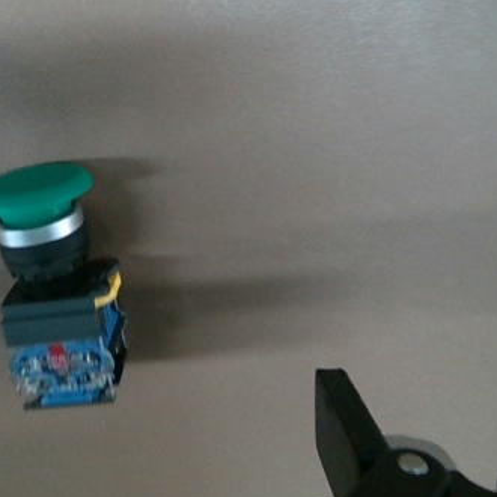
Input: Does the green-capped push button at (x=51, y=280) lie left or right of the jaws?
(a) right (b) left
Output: b
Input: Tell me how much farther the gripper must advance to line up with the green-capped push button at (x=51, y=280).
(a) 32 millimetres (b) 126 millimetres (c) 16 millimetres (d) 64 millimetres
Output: a
